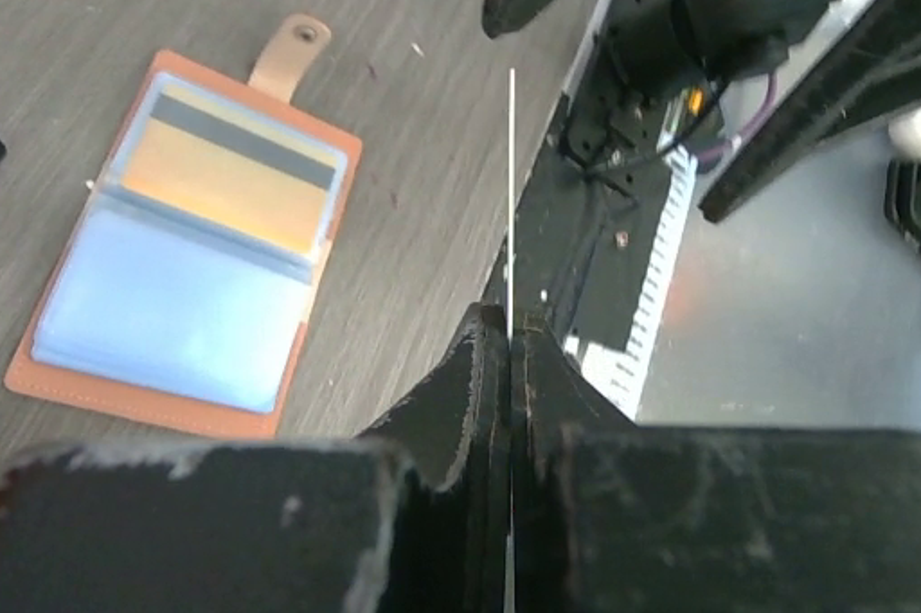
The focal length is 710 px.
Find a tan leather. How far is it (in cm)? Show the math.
Position in the image: (301, 36)
Edges: (268, 42), (307, 68)
Size in the image = sqrt((307 - 268)**2 + (68 - 42)**2) = 47 px
Physical size ~ 2.1 cm
Depth = focal length * physical size / size in the image = 710 * 2.1 / 47 = 31.7 cm
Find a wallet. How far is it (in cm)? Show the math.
Position in the image: (169, 322)
Edges: (94, 183), (328, 254)
Size in the image = sqrt((328 - 94)**2 + (254 - 183)**2) = 245 px
Physical size ~ 10.3 cm
Depth = focal length * physical size / size in the image = 710 * 10.3 / 245 = 29.8 cm
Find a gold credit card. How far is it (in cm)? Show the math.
Position in the image: (205, 157)
Edges: (141, 132), (327, 203)
Size in the image = sqrt((327 - 141)**2 + (203 - 132)**2) = 199 px
Physical size ~ 8.7 cm
Depth = focal length * physical size / size in the image = 710 * 8.7 / 199 = 31.0 cm
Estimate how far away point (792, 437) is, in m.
0.034
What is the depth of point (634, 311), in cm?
46.1
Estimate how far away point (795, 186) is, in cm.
60.4
